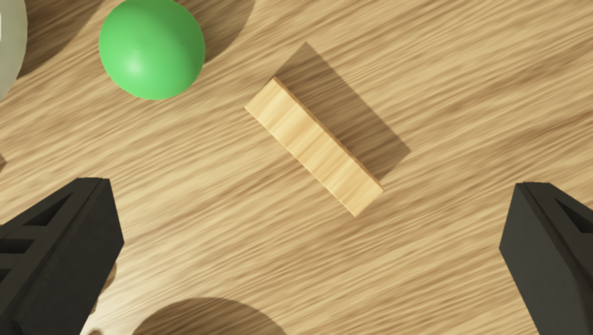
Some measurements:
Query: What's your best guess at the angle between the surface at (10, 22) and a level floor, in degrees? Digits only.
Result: 87
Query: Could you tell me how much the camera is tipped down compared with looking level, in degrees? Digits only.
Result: 78
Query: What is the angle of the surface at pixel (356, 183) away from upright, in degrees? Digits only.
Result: 90
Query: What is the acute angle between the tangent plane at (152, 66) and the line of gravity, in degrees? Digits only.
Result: 67
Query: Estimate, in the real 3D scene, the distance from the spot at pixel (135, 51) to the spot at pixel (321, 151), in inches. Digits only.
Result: 4.4
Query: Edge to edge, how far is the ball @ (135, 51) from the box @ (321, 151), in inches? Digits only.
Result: 1.2
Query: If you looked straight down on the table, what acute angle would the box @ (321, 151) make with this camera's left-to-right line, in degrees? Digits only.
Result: 45
